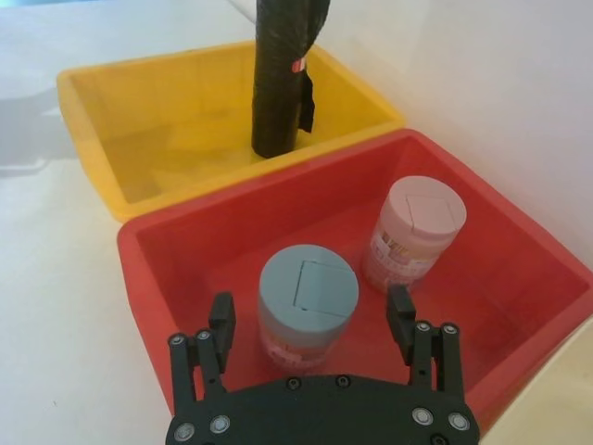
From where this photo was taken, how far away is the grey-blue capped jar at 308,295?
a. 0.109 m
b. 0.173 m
b. 0.173 m
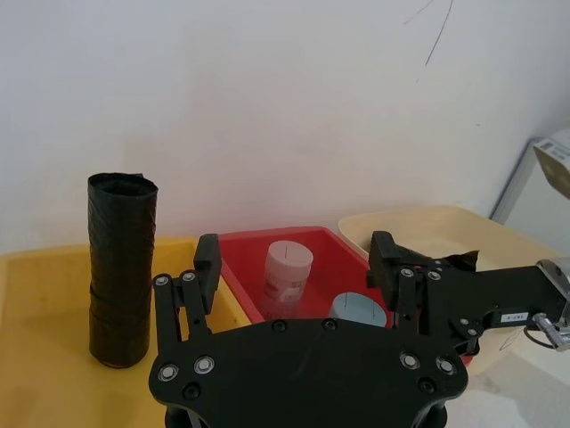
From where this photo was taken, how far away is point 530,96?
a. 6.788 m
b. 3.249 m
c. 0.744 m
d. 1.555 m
c. 0.744 m
